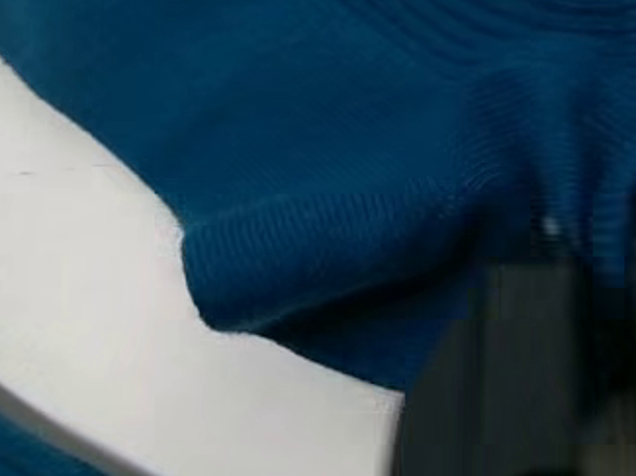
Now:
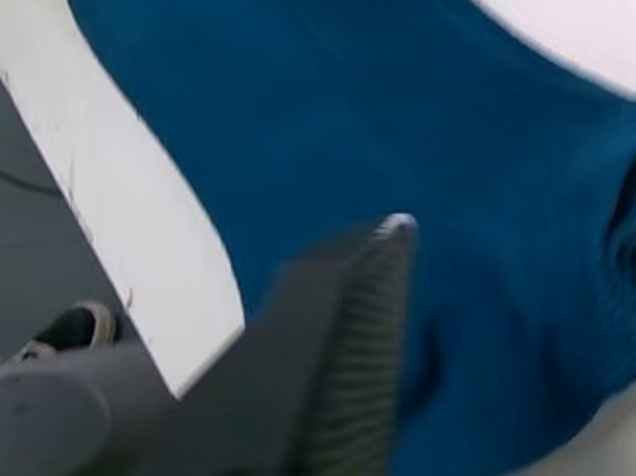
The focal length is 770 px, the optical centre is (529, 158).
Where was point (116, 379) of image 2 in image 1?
out of view
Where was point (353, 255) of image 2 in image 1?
on the gripper
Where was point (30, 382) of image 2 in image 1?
out of view
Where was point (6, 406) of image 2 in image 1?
out of view
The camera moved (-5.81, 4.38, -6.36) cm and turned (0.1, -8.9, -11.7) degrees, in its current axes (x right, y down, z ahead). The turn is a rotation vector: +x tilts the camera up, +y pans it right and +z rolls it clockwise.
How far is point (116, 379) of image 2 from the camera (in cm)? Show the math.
Same point in image 1: out of view, so can't triangulate
Depth by eye: about 34.8 cm
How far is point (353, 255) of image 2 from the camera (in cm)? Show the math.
Same point in image 1: it moves with the camera, so can't triangulate
Depth by eye: about 8.4 cm
